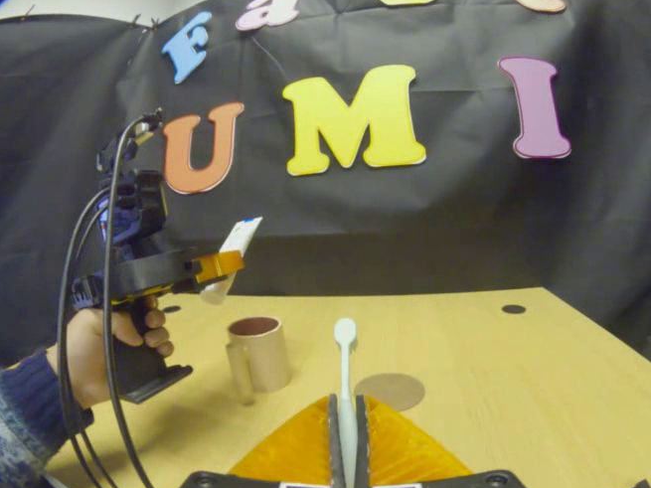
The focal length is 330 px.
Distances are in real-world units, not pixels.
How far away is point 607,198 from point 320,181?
2.333 feet

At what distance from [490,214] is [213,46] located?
111.1 cm

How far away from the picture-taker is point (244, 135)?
86.4 centimetres

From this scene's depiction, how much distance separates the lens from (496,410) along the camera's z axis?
0.27 metres

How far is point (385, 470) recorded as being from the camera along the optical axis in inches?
2.95

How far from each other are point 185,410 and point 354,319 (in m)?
0.39

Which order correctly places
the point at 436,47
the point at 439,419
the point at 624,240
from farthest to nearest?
the point at 436,47 → the point at 624,240 → the point at 439,419

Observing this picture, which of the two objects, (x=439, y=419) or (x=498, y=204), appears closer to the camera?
(x=439, y=419)

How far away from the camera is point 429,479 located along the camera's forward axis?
0.07 meters

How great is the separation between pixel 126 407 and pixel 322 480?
408mm

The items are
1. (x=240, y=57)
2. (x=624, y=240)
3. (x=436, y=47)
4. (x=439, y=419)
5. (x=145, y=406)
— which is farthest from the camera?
(x=240, y=57)

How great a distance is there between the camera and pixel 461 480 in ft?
0.19

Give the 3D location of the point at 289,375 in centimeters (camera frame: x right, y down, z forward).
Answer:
(-5.1, 20.0, 39.8)

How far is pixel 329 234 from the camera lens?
79.8 cm

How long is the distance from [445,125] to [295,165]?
1.298 feet

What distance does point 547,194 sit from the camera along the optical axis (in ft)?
1.92

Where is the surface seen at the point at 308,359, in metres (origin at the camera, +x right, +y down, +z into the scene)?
(-0.029, 0.202, 0.467)

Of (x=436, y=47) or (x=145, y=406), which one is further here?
(x=436, y=47)

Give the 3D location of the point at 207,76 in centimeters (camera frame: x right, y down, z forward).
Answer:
(-41.9, -66.0, 90.2)

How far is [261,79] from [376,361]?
35.49 inches

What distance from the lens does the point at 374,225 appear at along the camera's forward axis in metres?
0.76

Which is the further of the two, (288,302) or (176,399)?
(288,302)

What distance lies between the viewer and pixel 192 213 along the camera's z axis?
94.4 centimetres
